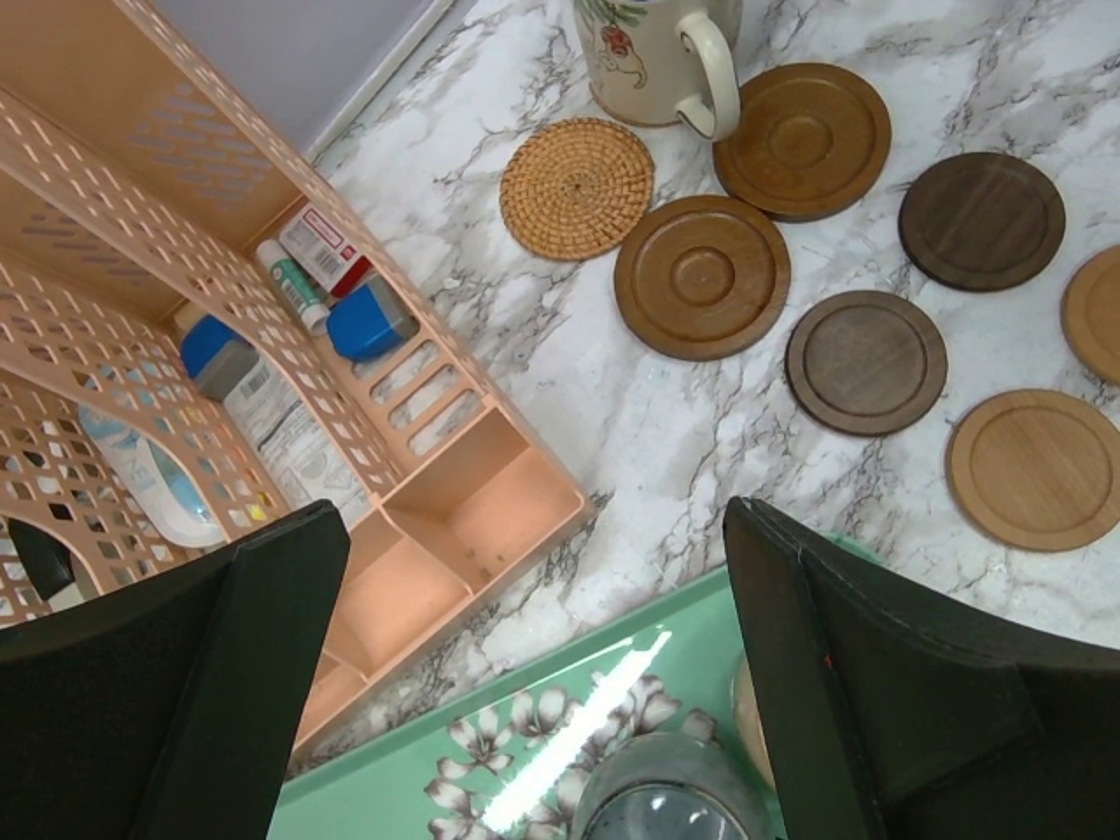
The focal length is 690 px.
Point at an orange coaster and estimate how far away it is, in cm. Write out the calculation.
Location: (1033, 464)
Opposite edges: (1033, 391), (1033, 548)
Apparent span = 548 − 391 = 157 px
True span ≈ 8.7 cm
Depth = focal length × true span / apparent span = 690 × 8.7 / 157 = 38.2 cm
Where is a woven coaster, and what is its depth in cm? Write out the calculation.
Location: (578, 184)
Opposite edges: (521, 243), (631, 133)
Apparent span = √((631 − 521)² + (243 − 133)²) = 156 px
True span ≈ 10.7 cm
Depth = focal length × true span / apparent span = 690 × 10.7 / 156 = 47.3 cm
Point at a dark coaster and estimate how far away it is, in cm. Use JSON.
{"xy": [982, 219], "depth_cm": 40.5}
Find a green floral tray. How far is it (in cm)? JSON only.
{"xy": [496, 765], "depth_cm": 40.0}
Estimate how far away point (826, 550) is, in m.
0.108
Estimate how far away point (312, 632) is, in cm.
13.0
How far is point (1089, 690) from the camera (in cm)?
4.7
